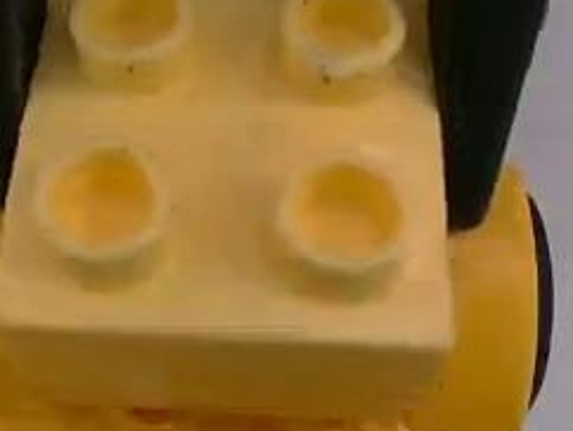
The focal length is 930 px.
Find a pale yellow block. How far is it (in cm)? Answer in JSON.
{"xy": [152, 287], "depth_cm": 6.6}
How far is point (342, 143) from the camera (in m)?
0.073
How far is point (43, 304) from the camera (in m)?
0.065
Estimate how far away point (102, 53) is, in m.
0.074
